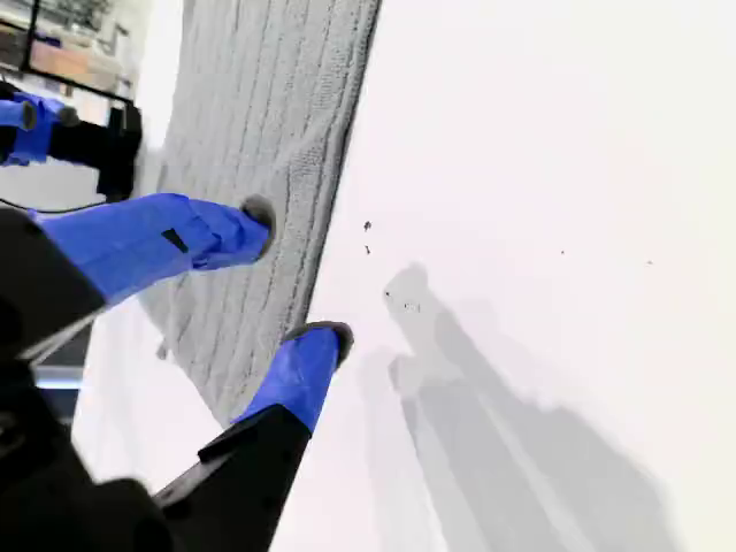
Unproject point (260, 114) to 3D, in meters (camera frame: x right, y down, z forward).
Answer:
(-0.057, -0.083, 0.267)

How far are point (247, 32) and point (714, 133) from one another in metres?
0.271

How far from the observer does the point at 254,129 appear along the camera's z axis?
27.1cm

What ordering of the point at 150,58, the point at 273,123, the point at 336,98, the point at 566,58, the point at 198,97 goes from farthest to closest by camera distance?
the point at 150,58 > the point at 198,97 > the point at 273,123 > the point at 336,98 > the point at 566,58

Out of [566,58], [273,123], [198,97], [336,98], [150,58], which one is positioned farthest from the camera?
[150,58]

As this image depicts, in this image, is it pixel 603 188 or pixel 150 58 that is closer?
pixel 603 188

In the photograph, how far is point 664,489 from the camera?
0.089 m

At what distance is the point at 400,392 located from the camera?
0.144 meters

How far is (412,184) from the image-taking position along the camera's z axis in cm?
15.4

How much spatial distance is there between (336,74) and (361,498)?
6.15 inches

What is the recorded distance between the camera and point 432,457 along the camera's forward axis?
0.132 meters

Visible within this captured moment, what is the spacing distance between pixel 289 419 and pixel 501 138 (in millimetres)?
83

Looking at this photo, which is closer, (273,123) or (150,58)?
(273,123)

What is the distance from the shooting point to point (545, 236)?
11.4cm

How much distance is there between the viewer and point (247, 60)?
293 millimetres

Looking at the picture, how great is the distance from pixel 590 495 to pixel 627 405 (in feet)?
0.062

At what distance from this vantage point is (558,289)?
10.9 cm

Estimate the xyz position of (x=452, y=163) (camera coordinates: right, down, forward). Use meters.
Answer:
(0.022, -0.030, 0.142)

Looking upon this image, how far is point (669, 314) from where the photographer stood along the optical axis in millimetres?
92

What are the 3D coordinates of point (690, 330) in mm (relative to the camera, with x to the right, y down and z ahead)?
(54, 9, 89)

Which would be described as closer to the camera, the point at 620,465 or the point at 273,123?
the point at 620,465
